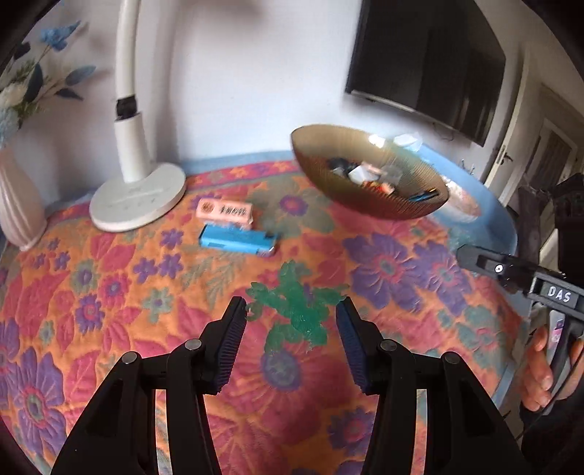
The camera sees the surface at [192, 246] at a depth of 22.3 cm.
Of the two, the bowl at [328, 171] and the surface at [319, 391], the farther is the bowl at [328, 171].
The distance from the camera to the pink box at [223, 211] is 21.3 cm.
The flowered cloth at [109, 292] appears at a camera distance of 16.4 cm.
The segment joining the white desk lamp at [138, 204] and the pink box at [223, 211] has a length of 13.3 cm.
Checking the surface at [381, 315] against the blue lighter at [238, 239], the one with less depth is the surface at [381, 315].
